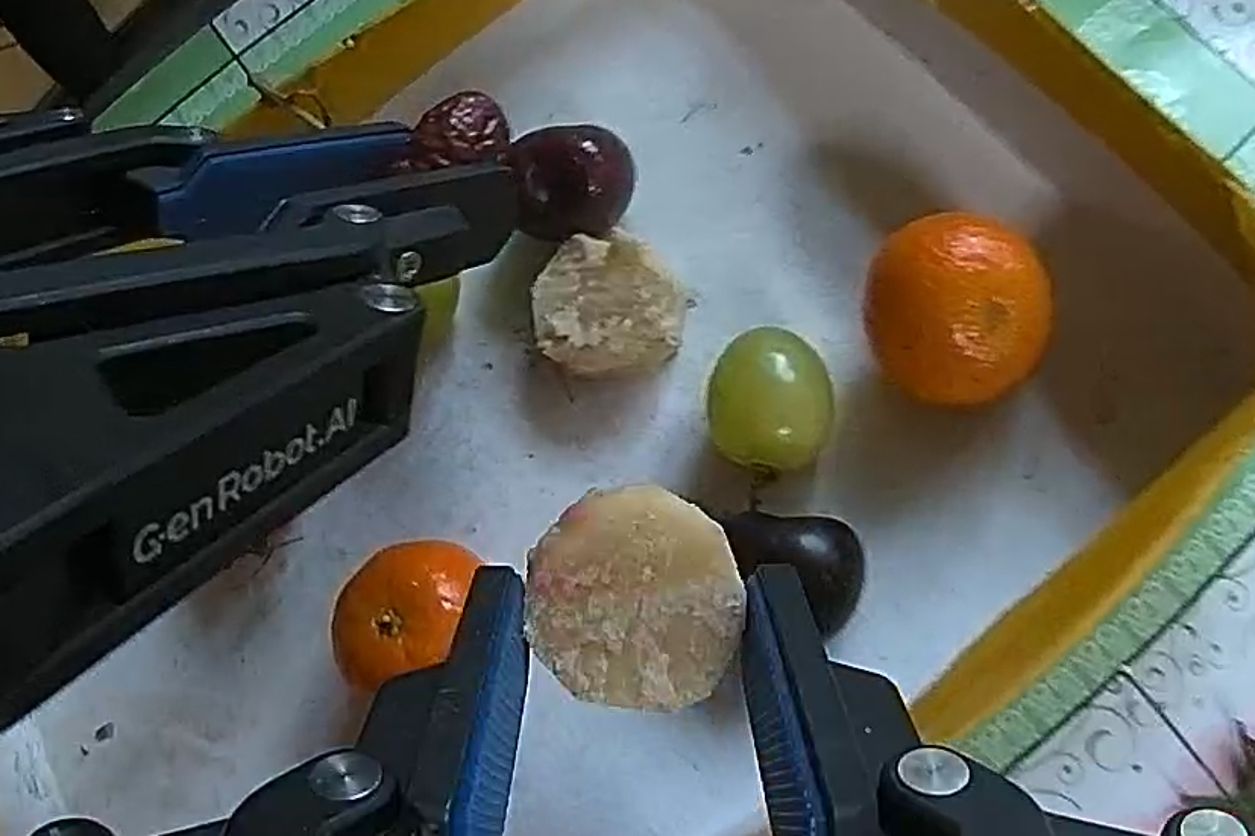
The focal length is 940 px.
(1) In this picture, how far from the camera is the green grape seen at [773, 402]? Give it in centimetres. Roughly is fine. Digits only.
Solution: 17
(2) Does a 5.5 cm opening suffice to grasp the green grape seen at [773, 402] across its width?
Solution: Yes
(3) If you stretched a string from the green grape seen at [773, 402] straight to the dark red fruit seen at [460, 128], how long would it be? Give it in centimetres. Roughly is fine. Digits only.
Solution: 8
